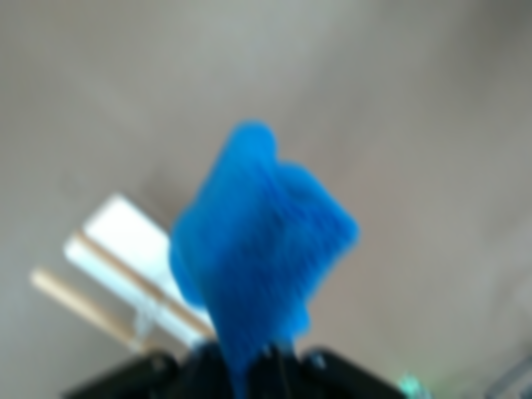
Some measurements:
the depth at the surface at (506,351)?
638 millimetres
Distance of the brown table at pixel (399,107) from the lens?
491 millimetres
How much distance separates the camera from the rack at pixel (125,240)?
441 millimetres
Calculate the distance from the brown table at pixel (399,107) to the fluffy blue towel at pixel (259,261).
448 millimetres
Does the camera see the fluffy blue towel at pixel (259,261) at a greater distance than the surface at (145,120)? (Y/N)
N
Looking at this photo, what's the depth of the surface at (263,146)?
162 millimetres
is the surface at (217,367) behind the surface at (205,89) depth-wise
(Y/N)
N
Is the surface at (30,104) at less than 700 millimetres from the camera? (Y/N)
Y
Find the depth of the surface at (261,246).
132 millimetres
